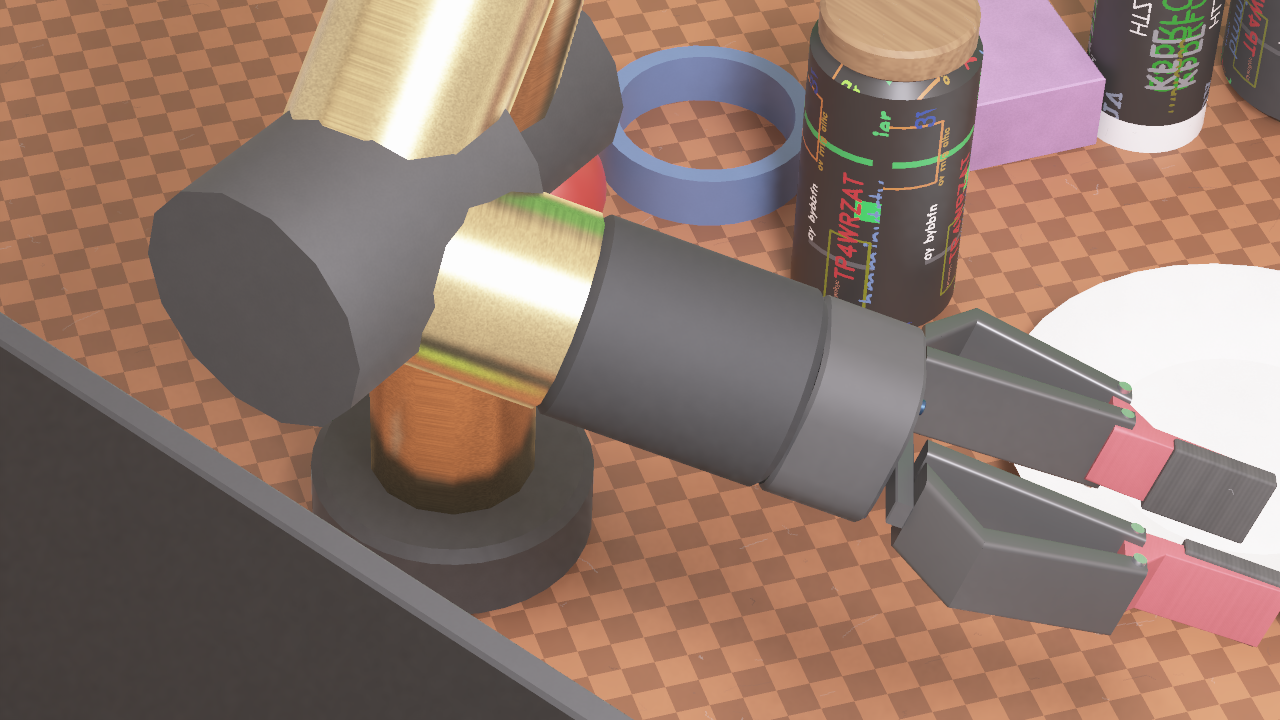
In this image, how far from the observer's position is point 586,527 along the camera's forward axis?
1410 millimetres

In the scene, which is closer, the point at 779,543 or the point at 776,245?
the point at 779,543

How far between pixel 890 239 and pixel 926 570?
15.07 inches

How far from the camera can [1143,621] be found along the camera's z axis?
1.403 m

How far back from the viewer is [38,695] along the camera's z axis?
92.0 cm

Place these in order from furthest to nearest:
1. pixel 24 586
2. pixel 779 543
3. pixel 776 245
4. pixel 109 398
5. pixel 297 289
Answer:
pixel 776 245, pixel 779 543, pixel 297 289, pixel 24 586, pixel 109 398

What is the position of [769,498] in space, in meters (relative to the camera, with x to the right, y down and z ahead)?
(0.050, 0.054, 1.445)

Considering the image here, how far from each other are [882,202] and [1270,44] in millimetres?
236

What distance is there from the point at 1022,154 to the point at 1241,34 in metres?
0.112

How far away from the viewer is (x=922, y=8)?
1435 millimetres

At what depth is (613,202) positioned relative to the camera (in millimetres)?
1571

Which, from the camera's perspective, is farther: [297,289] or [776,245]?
[776,245]

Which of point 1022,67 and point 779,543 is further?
point 1022,67

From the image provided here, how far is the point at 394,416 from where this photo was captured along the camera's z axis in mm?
1360

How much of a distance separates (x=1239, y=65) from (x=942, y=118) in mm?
238

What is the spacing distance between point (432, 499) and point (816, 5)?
39.7 centimetres

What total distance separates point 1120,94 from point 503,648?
866mm

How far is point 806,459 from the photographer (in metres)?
1.119

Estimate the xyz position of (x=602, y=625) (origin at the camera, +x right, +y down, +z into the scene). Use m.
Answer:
(-0.014, 0.099, 1.392)

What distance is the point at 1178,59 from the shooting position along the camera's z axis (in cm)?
157.4

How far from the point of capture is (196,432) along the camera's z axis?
1.460 metres

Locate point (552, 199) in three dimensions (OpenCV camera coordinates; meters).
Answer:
(-0.026, -0.048, 1.117)

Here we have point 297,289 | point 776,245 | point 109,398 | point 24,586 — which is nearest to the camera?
point 109,398
